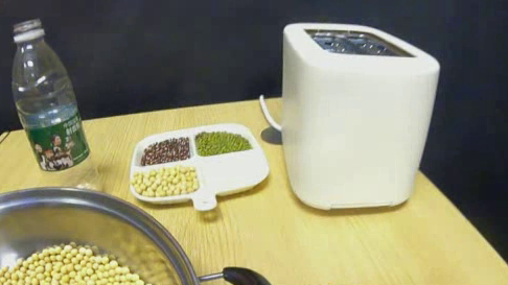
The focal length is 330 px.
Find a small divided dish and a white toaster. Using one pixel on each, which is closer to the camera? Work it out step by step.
Small divided dish: pixel (197, 161), depth ≈ 37.7 cm
White toaster: pixel (360, 116), depth ≈ 24.2 cm
Compare the depths: 24.2 < 37.7
Answer: white toaster
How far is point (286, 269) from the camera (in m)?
0.24
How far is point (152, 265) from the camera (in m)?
0.21
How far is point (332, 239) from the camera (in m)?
0.27
